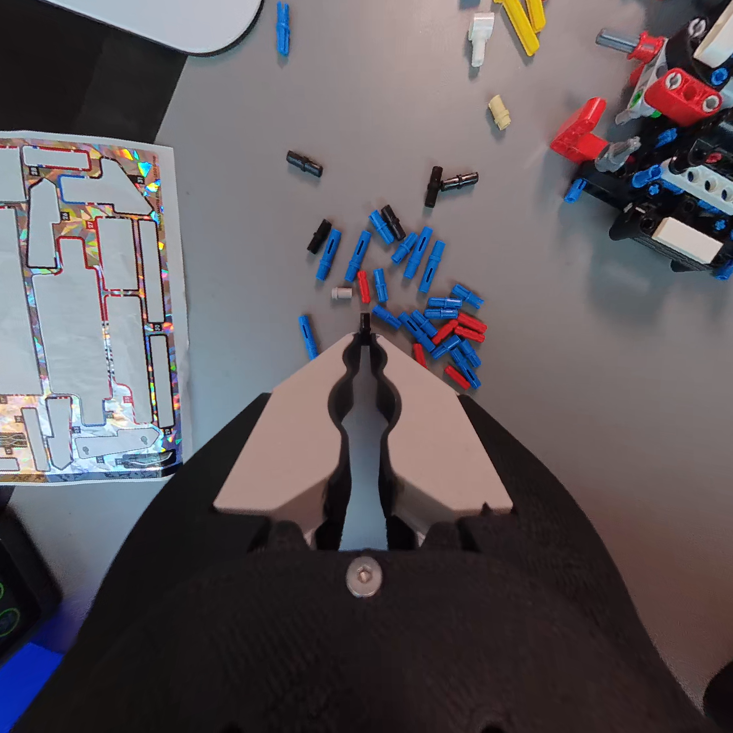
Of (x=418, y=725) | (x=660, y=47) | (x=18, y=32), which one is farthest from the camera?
(x=18, y=32)

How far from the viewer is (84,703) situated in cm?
3.8

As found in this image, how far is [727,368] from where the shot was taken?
0.155 metres

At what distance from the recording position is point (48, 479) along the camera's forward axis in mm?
155

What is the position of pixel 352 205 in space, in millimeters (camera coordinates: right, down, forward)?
(-6, -76, 145)

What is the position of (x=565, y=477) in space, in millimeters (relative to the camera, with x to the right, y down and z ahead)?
(110, 61, 170)

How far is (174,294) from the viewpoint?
153 millimetres

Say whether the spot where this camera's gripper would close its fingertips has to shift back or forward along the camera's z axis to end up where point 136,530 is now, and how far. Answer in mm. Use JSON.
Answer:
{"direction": "back", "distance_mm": 92}

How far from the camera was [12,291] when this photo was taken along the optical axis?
13.9 centimetres

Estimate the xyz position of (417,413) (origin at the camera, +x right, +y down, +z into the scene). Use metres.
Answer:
(0.015, 0.014, 0.089)

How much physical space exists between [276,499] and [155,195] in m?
0.155

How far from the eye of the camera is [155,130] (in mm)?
141

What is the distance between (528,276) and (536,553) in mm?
130

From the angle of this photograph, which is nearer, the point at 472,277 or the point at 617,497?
the point at 472,277

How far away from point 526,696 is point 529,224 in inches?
6.37

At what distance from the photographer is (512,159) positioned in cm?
13.9

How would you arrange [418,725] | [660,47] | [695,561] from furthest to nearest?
[695,561]
[660,47]
[418,725]

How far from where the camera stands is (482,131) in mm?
137

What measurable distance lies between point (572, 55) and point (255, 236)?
0.158m

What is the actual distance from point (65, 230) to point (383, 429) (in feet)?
0.576

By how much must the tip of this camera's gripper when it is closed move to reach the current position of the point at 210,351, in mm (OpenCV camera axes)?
(-82, 6, 9)

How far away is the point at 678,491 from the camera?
169 mm

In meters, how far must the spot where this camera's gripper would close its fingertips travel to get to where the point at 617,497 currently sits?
0.166

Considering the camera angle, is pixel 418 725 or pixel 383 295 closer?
pixel 418 725

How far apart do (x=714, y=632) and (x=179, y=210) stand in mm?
384

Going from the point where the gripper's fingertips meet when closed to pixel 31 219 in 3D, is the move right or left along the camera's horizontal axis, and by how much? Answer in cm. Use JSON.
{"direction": "left", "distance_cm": 14.8}

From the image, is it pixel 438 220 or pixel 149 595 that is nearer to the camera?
pixel 149 595
